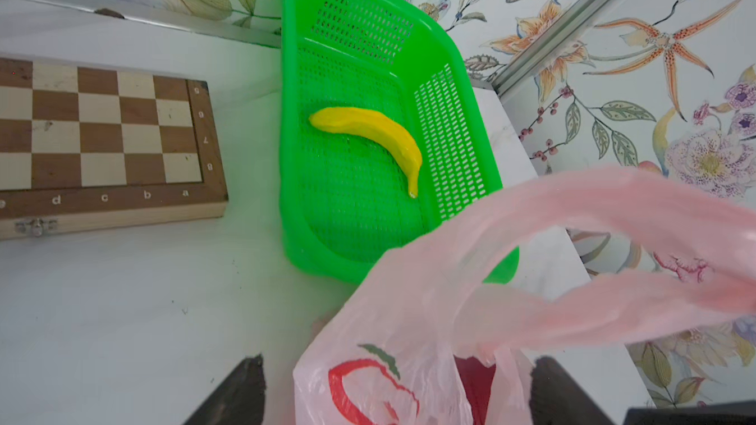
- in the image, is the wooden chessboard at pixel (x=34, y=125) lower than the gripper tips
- no
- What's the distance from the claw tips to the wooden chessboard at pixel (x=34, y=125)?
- 31.4 centimetres
